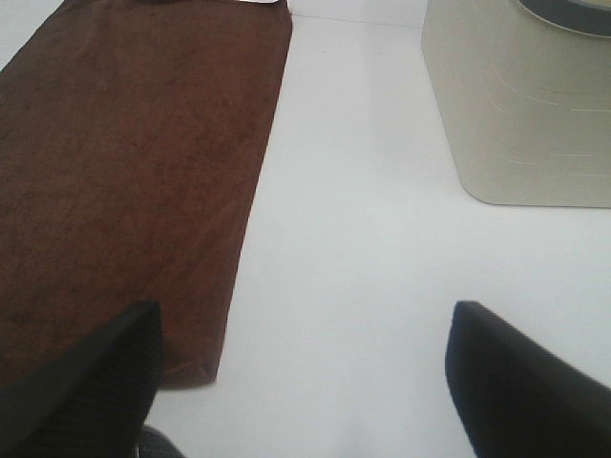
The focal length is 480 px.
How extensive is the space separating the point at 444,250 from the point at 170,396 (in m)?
0.25

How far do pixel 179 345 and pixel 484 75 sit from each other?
33.4cm

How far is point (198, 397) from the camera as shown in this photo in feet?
1.11

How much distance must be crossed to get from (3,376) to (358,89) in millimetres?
454

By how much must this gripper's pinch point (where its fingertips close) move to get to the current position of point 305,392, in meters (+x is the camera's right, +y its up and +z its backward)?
(-0.001, -0.097, -0.221)

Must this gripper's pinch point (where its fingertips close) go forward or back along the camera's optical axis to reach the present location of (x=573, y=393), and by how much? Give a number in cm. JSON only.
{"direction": "back", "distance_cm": 4.2}

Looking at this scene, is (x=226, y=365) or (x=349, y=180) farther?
(x=349, y=180)

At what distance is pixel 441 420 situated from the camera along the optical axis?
0.33 metres

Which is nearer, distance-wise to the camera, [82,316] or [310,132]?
[82,316]

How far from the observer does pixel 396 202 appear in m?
0.46

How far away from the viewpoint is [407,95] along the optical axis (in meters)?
0.57

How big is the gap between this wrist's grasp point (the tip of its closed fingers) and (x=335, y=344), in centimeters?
25.6

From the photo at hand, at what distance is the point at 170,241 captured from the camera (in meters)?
0.42

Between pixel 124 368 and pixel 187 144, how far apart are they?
42.6 centimetres

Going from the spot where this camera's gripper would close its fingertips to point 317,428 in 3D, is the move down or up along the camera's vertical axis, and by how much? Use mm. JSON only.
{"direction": "down", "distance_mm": 116}

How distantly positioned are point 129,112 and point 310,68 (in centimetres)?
22.7

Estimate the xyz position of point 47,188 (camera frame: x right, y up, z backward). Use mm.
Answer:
(-245, 23, -456)

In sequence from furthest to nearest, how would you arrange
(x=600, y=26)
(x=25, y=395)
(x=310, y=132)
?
(x=310, y=132) → (x=600, y=26) → (x=25, y=395)

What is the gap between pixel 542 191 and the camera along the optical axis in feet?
1.45

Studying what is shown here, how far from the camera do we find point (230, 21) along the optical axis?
2.175 ft

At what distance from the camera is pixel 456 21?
0.49 m

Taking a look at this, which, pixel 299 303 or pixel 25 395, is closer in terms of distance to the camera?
pixel 25 395

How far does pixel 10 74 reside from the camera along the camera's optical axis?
572mm

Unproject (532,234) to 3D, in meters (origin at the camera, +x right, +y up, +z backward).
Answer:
(0.208, -0.020, -0.441)

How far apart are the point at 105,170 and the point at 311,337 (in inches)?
10.47

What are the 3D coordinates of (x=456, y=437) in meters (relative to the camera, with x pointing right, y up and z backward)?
(0.102, -0.152, -0.325)

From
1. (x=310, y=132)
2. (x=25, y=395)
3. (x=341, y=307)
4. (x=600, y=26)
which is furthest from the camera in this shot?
(x=310, y=132)
